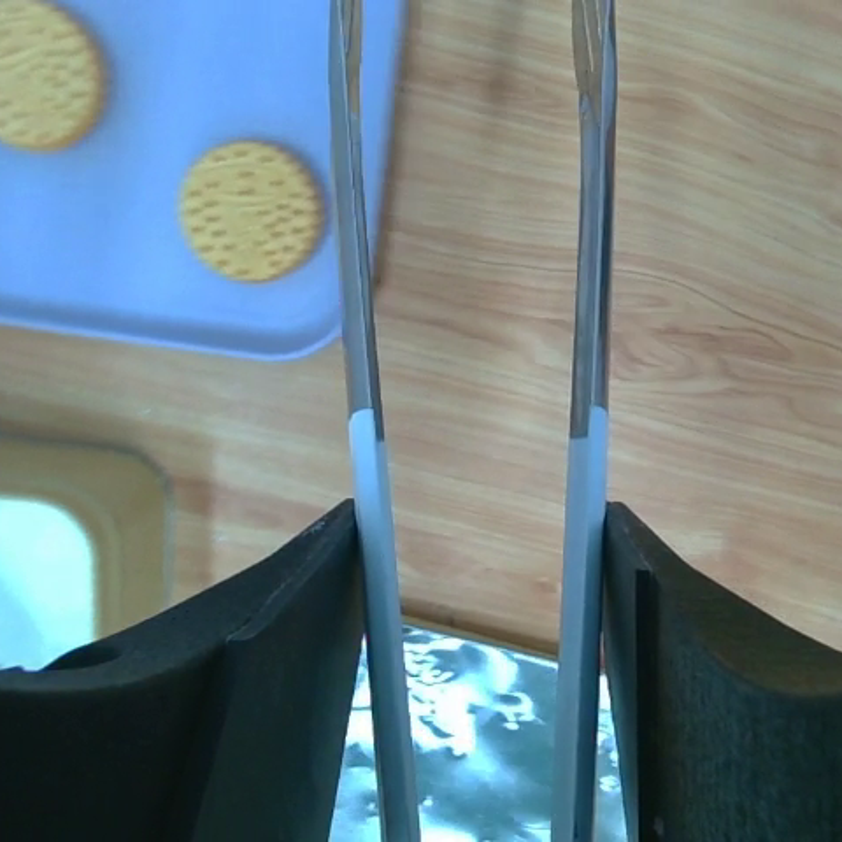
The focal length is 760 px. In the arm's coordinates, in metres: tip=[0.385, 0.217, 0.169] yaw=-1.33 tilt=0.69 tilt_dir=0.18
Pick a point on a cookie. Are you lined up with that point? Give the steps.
Cookie: pixel (249, 188)
Where the gripper would land if lowered vertically: (481, 401)
Error right in the image ≈ -0.079 m
Error up in the image ≈ 0.077 m
Image right, in the arm's axes = (cos(yaw), sin(yaw)) = (cos(-1.33), sin(-1.33)) = (0.238, -0.971)
Image up, in the arm's axes = (-sin(yaw), cos(yaw)) = (0.971, 0.238)
Move = error right × image right + error up × image up = -0.079 × (0.238, -0.971) + 0.077 × (0.971, 0.238) = (0.056, 0.095) m
New position = tip + move = (0.385, 0.217) + (0.056, 0.095) = (0.441, 0.312) m
Distance to move = √(0.056² + 0.095²) = 0.110 m
Lined up (within 0.02 m)? 0.110 ≥ 0.02, so no
